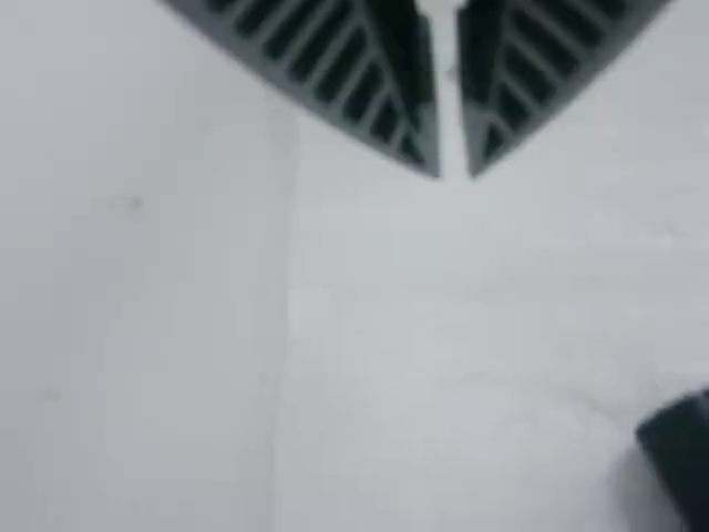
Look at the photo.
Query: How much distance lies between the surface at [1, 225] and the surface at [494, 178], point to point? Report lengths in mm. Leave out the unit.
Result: 208
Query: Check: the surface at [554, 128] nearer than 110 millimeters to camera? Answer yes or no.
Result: no
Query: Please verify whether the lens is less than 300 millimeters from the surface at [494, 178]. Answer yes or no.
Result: yes
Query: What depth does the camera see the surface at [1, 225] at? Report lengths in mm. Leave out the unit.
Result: 212
